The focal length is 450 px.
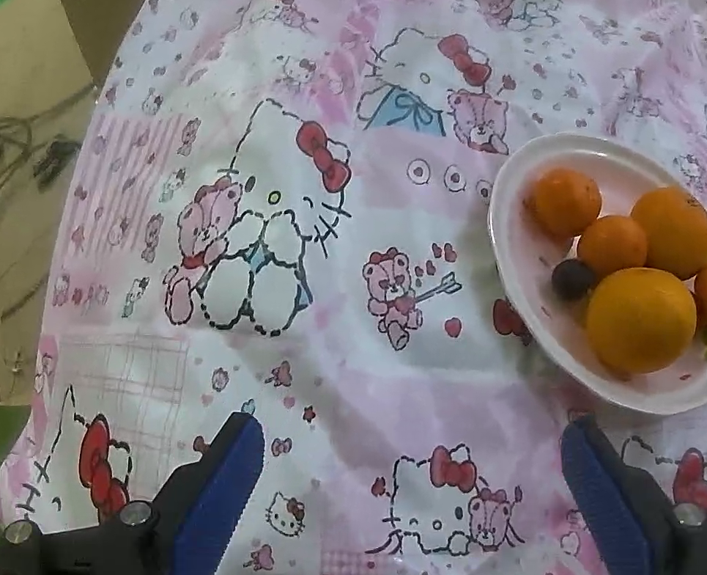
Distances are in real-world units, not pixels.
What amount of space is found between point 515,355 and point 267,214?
0.145 m

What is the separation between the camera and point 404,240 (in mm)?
240

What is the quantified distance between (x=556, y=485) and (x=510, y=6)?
1.381ft

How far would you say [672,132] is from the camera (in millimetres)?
308

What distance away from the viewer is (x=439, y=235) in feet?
0.795

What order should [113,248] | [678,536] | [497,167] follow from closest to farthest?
[678,536], [113,248], [497,167]

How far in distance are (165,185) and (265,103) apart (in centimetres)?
7.7

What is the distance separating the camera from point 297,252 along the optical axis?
0.700ft

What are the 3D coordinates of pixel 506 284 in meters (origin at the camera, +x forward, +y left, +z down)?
(0.215, -0.076, -0.002)

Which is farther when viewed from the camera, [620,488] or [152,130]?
[152,130]

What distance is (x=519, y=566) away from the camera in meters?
0.176

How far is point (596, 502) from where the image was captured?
8.1 cm

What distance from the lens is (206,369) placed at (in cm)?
19.7

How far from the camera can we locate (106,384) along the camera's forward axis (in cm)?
20.0

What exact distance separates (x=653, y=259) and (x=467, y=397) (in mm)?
149

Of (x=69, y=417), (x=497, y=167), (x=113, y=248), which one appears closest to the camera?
(x=69, y=417)

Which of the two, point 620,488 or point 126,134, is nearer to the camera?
point 620,488

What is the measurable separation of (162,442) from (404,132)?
222 mm

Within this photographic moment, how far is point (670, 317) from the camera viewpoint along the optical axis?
184 millimetres

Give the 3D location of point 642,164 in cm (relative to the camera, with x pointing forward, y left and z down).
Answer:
(27.5, -21.0, -9.4)

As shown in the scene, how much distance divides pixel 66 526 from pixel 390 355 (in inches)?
7.97

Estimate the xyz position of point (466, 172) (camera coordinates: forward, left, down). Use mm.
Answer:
(262, -67, -70)
